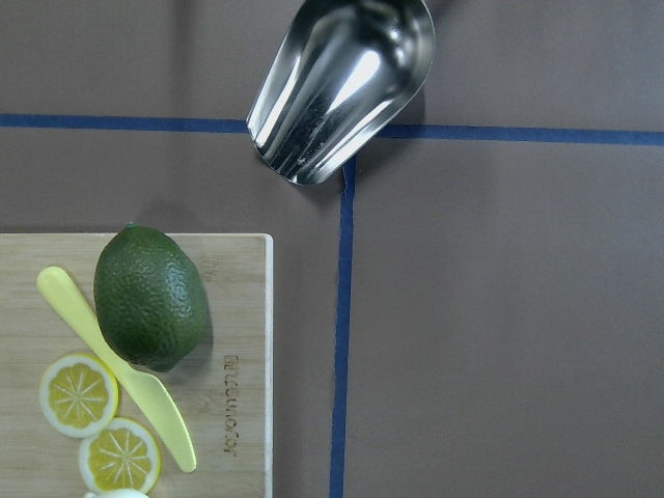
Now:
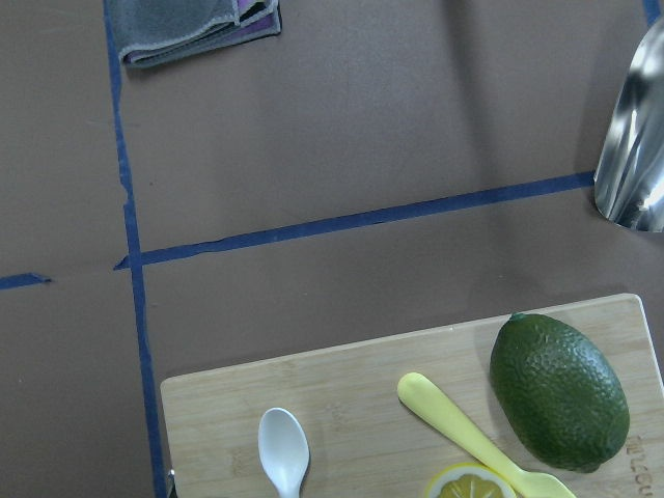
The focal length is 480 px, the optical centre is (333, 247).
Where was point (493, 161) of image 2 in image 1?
[186, 92]
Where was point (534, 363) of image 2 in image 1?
[110, 263]
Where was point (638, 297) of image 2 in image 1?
[270, 237]
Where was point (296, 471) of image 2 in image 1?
out of view
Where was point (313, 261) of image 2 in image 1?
[4, 152]
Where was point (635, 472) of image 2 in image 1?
[227, 386]
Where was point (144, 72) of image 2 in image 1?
out of view
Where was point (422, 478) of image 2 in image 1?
[46, 362]
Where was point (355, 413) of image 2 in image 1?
[0, 294]
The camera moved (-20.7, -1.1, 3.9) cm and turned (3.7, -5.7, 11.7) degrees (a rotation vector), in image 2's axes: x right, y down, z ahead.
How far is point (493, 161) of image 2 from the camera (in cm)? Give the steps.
In image 1: (186, 92)
Lens distortion: small
Without the rotation = (186, 92) rotated by (-3.7, 5.7, -11.7) degrees = (215, 156)
Parallax in x = 215 - 493 = -278 px
Pixels from centre = 215 - 333 = -118 px
Depth = (focal length * move right - pixels from centre * move ahead) / parallax = (480 * (-20.7) - (-118) * 3.9) / (-278) = (-9936 - (-460.2)) / (-278) = -9475.8 / (-278) = 34.1 cm
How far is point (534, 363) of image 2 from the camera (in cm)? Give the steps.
In image 1: (110, 263)
Lens distortion: small
Without the rotation = (110, 263) rotated by (-3.7, 5.7, -11.7) degrees = (175, 332)
Parallax in x = 175 - 534 = -359 px
Pixels from centre = 175 - 333 = -158 px
Depth = (focal length * move right - pixels from centre * move ahead) / parallax = (480 * (-20.7) - (-158) * 3.9) / (-359) = (-9936 - (-616.2)) / (-359) = -9319.8 / (-359) = 26.0 cm
